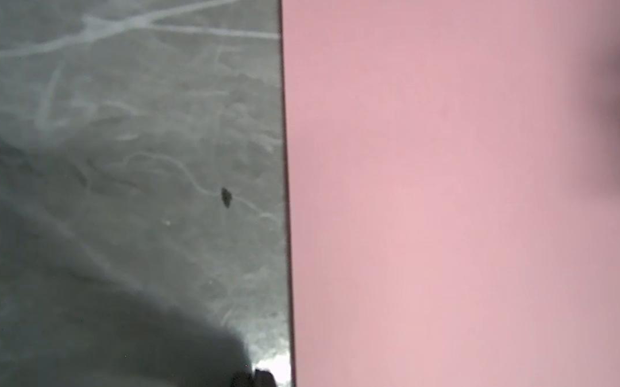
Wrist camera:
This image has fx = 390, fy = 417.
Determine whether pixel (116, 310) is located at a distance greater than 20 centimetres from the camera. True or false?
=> false
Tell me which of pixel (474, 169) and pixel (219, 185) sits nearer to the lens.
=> pixel (219, 185)
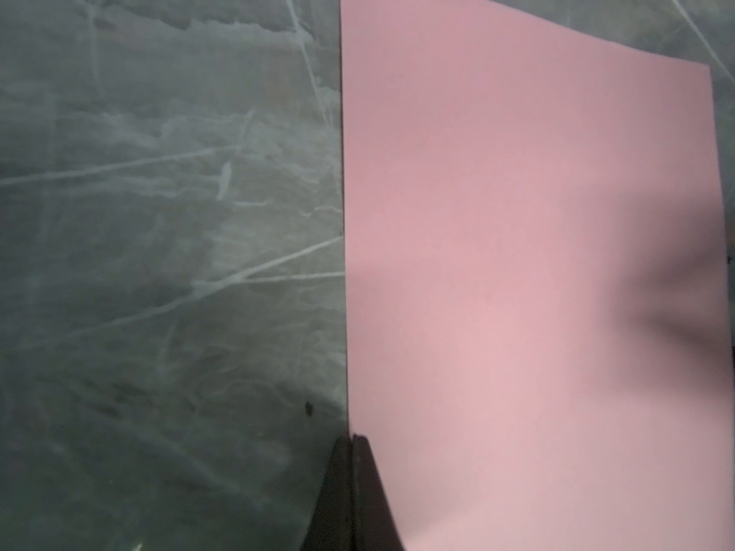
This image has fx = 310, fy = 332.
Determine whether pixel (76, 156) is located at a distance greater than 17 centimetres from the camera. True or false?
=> false
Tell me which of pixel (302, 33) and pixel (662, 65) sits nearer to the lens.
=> pixel (302, 33)
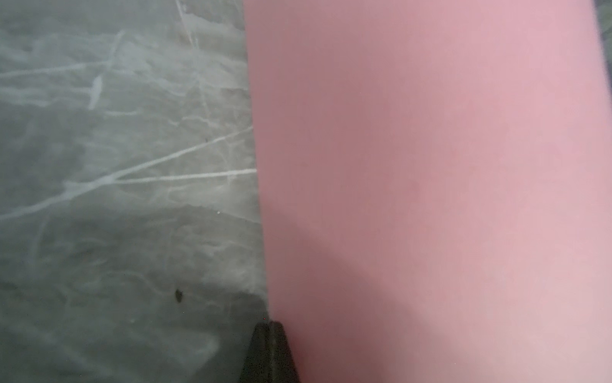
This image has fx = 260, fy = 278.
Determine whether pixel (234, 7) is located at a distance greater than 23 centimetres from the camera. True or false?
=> false
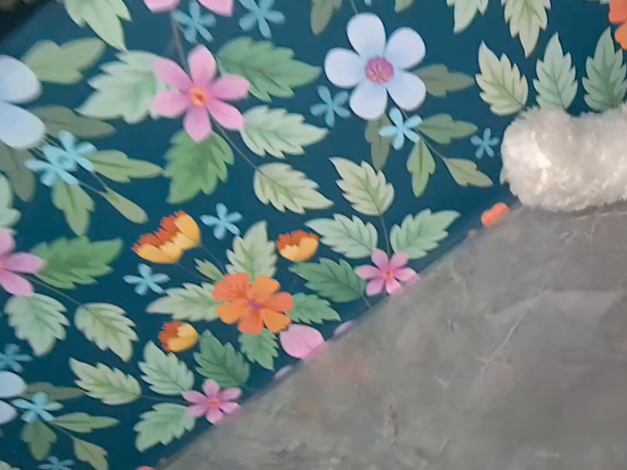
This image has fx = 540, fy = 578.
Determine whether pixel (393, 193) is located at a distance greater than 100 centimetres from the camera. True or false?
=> false
